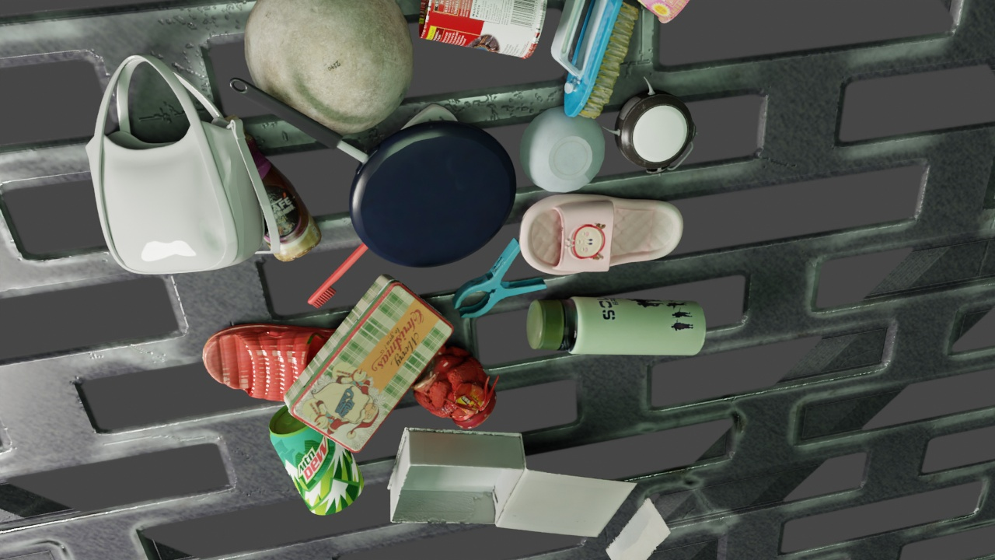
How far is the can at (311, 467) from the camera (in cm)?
94.9
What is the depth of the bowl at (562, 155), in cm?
85.1
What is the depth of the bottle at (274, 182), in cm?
79.5
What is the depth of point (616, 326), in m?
0.91
